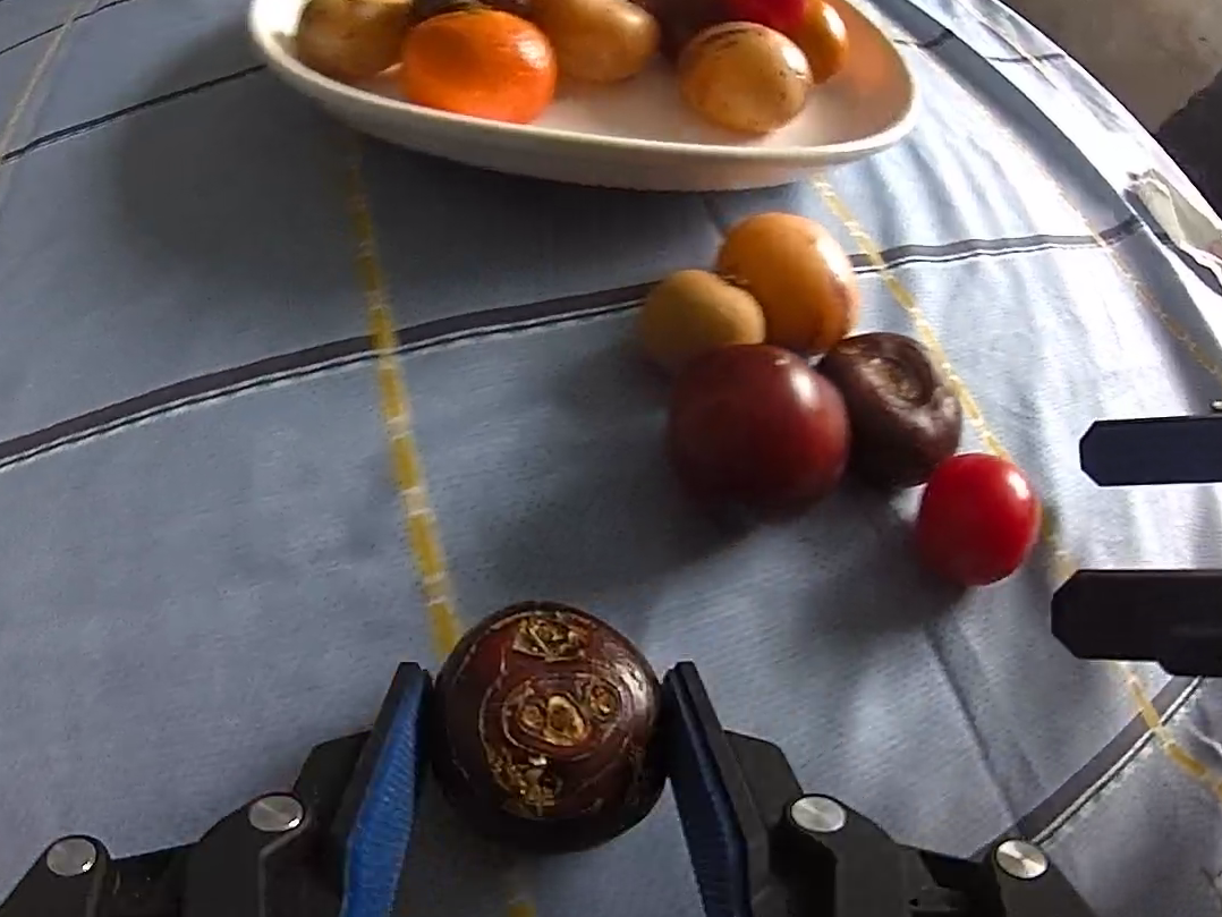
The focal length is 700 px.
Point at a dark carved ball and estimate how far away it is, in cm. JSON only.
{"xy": [544, 754], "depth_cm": 10.0}
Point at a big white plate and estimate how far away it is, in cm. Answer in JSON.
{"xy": [620, 119], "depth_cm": 20.4}
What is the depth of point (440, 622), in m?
0.139
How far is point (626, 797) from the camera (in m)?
0.102
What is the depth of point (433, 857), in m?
0.118
